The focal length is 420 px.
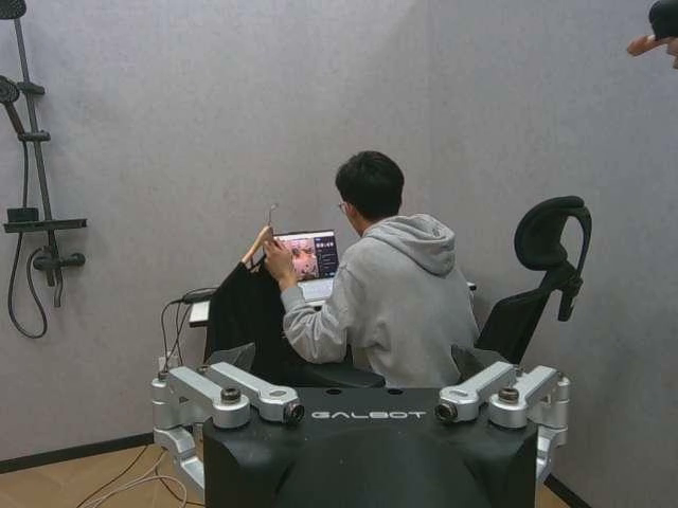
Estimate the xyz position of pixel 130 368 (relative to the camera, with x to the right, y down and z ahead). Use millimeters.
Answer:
(-961, 521, 1943)

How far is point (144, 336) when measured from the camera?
76.34 inches

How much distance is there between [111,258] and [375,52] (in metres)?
1.58

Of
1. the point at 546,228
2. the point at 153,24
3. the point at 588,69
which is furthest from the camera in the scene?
the point at 153,24

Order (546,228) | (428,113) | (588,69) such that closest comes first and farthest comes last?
1. (546,228)
2. (588,69)
3. (428,113)

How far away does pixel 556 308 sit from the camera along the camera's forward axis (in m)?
1.44

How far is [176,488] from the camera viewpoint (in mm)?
1704

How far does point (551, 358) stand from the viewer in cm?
148.2

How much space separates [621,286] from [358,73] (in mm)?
1473

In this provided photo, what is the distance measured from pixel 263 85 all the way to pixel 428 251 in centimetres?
129.3

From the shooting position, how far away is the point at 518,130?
5.066 feet

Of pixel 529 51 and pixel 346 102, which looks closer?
pixel 529 51

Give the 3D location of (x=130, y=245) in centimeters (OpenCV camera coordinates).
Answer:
(-92.5, -5.9, 187.1)

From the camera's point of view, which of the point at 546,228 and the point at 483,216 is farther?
the point at 483,216

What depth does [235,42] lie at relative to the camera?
1.87m

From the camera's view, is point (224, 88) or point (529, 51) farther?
point (224, 88)

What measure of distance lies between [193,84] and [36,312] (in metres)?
1.22

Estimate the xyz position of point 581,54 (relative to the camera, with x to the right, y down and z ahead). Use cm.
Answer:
(75.0, -62.4, 126.4)

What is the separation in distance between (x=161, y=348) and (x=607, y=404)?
1796 mm

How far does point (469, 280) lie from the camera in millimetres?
1923

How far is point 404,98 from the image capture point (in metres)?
2.11

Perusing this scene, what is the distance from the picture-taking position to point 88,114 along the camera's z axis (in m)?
1.76

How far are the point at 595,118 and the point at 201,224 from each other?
1589 mm
